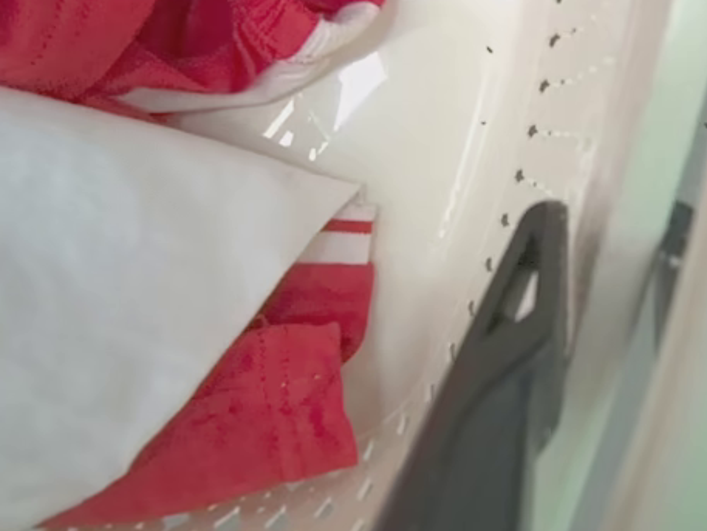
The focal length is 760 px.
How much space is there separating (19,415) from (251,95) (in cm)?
10.8

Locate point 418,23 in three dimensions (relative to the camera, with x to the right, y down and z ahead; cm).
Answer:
(2.0, -8.2, 26.0)

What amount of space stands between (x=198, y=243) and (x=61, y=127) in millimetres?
44

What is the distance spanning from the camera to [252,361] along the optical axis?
0.788ft

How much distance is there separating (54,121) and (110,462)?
8.8 cm

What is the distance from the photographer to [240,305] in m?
0.23

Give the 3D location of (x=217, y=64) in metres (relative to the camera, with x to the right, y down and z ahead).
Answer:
(-0.041, -0.063, 0.254)

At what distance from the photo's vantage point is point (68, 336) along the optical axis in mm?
222

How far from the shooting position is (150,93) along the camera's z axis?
0.25 metres

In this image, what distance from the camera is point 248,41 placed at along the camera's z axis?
0.816 feet

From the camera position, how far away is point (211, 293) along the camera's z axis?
9.15 inches

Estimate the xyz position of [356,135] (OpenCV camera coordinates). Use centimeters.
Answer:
(0.1, -4.4, 26.7)

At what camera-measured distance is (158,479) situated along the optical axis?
0.780ft

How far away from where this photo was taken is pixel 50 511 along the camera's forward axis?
0.23m

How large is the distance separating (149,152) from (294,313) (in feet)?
0.21

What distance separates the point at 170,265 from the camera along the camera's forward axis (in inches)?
8.97

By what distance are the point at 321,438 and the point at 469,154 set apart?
0.10 meters

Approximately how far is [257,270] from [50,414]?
59 mm
